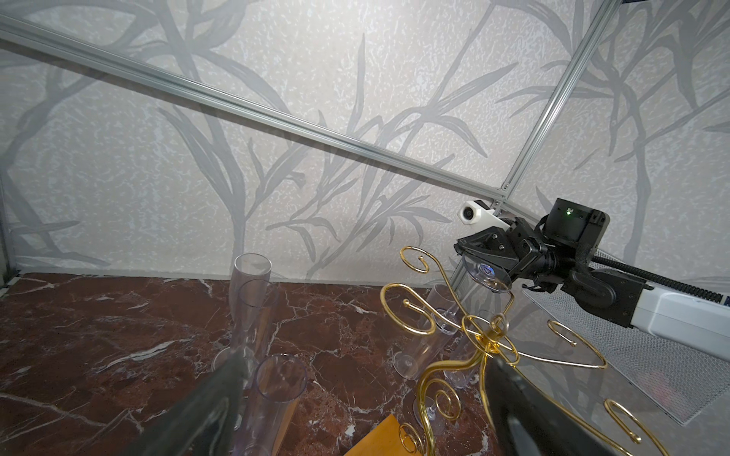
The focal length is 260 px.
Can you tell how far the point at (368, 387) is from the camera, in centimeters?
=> 52.8 cm
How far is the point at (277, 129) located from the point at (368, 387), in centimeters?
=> 55.2 cm
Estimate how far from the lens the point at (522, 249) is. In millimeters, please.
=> 355 mm
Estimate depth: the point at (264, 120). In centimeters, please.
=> 50.8 cm
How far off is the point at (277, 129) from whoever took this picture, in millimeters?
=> 566 mm
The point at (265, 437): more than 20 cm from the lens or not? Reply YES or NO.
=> YES
